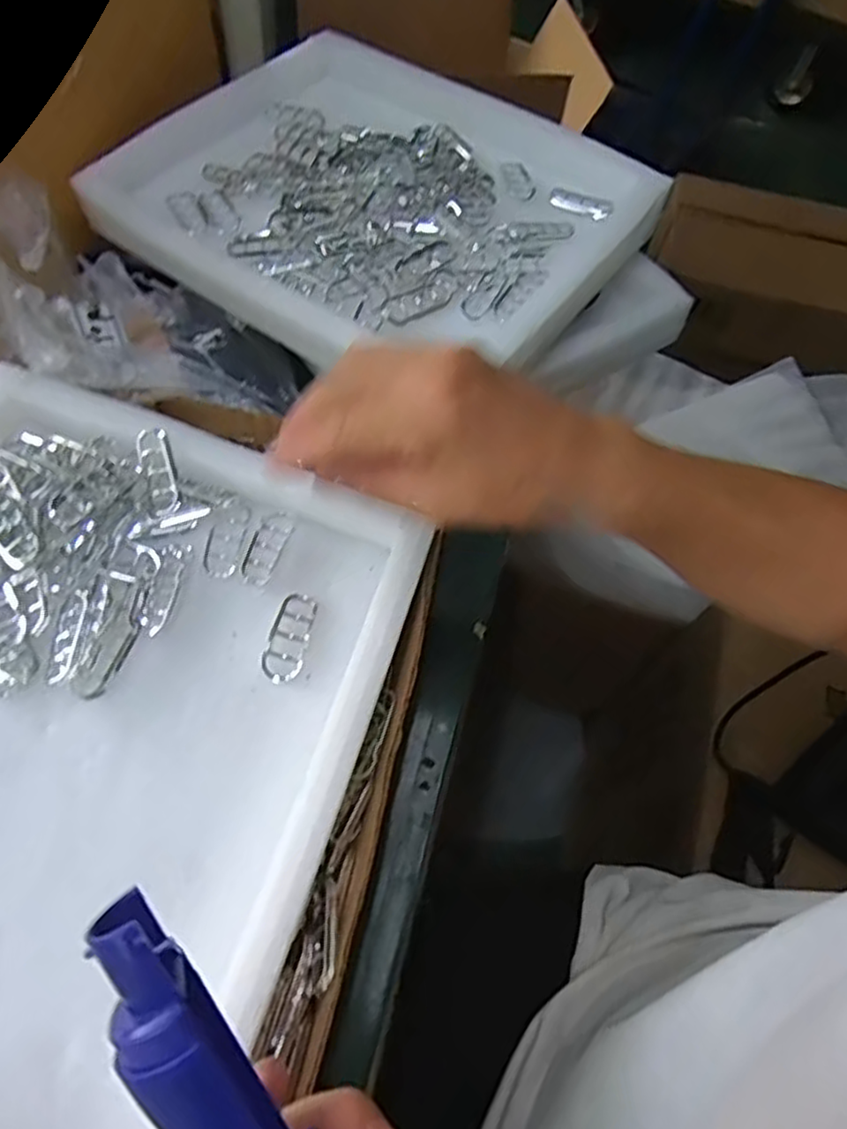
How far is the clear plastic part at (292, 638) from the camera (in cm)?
37.2
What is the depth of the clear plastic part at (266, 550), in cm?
39.9
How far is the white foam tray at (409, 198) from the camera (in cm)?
52.0
